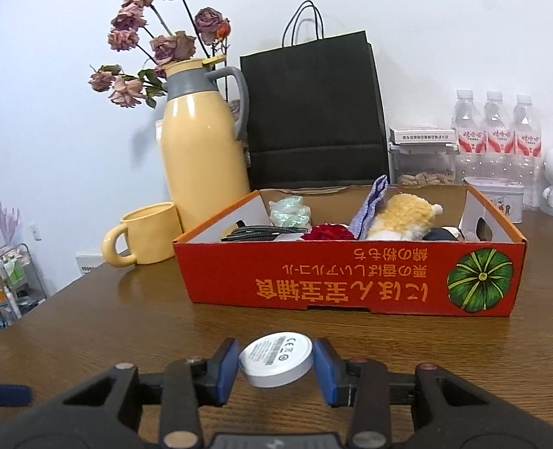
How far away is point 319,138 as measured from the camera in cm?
55.4

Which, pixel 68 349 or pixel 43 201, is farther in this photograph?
pixel 43 201

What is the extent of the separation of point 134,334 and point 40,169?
4.236 feet

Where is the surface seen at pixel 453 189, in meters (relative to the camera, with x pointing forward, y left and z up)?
(0.402, -0.248, 0.057)

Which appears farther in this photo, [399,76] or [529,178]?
[399,76]

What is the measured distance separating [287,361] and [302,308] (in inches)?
6.40

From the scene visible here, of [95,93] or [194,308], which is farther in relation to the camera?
[95,93]

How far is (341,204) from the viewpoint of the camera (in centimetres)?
47.0

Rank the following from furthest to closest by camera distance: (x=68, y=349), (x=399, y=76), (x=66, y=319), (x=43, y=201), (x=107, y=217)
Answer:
(x=43, y=201)
(x=107, y=217)
(x=399, y=76)
(x=66, y=319)
(x=68, y=349)

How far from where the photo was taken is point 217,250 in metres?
0.29

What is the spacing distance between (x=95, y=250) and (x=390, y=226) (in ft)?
3.79

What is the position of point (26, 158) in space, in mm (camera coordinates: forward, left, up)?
(1163, 1175, 363)

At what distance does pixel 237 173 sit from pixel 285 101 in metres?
0.17

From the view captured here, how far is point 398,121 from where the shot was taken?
1.921 ft

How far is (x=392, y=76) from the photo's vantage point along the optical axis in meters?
0.56

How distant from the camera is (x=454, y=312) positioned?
234 mm

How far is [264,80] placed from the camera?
565 mm

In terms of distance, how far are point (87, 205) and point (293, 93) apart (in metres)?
0.90

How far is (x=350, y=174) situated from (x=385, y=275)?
33.0cm

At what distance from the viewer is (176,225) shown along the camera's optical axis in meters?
0.50

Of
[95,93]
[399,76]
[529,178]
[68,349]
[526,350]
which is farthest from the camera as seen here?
[95,93]

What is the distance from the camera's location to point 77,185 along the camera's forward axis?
1045 mm

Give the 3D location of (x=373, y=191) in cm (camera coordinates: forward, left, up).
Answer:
(31.2, -9.7, 3.5)
